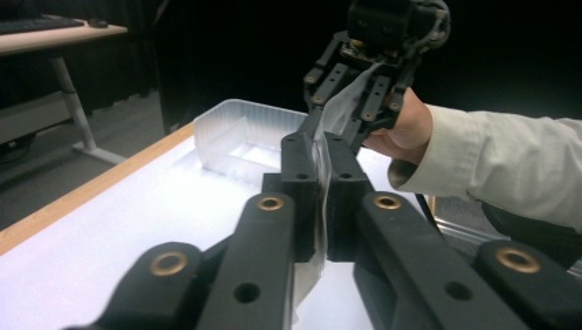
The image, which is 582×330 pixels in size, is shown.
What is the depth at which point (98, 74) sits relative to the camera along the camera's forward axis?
2.208 m

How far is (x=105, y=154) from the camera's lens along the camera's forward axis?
1762 mm

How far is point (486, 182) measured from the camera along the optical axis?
0.316 m

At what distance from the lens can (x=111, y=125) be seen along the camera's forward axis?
213.6cm

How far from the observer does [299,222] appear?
0.280 feet

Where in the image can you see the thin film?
(321, 246)

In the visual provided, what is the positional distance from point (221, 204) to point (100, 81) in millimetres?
2311

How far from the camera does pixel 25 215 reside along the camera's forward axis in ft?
4.443

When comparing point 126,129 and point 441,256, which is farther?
point 126,129

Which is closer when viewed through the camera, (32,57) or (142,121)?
(32,57)

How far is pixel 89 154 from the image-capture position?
5.822ft

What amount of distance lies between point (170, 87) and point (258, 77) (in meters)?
0.559

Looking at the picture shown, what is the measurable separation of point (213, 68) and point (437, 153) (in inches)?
47.75

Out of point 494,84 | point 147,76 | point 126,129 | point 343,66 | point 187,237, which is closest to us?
point 343,66

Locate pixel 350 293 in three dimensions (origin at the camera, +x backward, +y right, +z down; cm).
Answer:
(-36.0, 7.2, 15.5)

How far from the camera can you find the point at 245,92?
126.4 cm

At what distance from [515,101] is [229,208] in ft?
2.595

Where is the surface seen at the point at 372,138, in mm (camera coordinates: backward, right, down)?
(-314, 86, -29)
